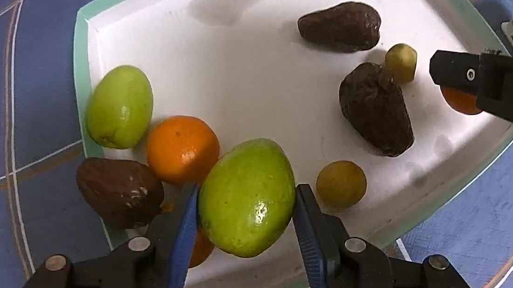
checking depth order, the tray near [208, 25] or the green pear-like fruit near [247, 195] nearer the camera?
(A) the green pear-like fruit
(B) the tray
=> (A) the green pear-like fruit
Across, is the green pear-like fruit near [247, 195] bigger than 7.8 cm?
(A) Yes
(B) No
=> (B) No
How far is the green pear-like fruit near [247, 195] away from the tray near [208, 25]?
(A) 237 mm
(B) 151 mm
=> (B) 151 mm
